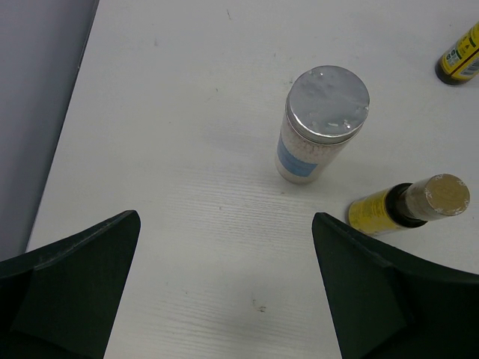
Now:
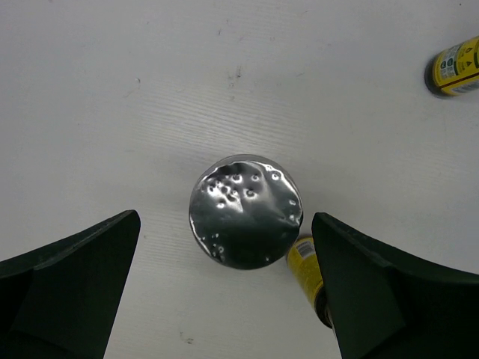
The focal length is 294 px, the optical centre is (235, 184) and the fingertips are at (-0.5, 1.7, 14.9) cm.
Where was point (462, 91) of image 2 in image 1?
[469, 73]
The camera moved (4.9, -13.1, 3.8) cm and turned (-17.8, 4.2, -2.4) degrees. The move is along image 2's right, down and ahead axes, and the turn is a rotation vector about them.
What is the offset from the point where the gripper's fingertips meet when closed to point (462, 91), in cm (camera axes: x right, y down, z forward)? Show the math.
Match in image 1: (469, 73)
Lens distortion: small
Corrected for the turn = (469, 73) rotated by (17.8, -4.2, 2.4) degrees = (480, -26)
Disparity in y = -26 - 91 = -117 px
Pixels from centre = -26 - 184 = -210 px
Depth = (focal length * move down - pixels from centre * move ahead) / disparity = (294 * (-13.1) - (-210) * 3.8) / (-117) = (-3851.4 - (-798)) / (-117) = -3053.4 / (-117) = 26.1 cm
Right of the camera ≈ 20.4 cm
Down from the camera ≈ -8.4 cm
From the fingertips = (right, down, depth) - fingertips = (20.4, -8.4, 26.1) - (-0.5, 1.7, 14.9) = (20.9, -10.1, 11.2) cm
Between the fingers? no
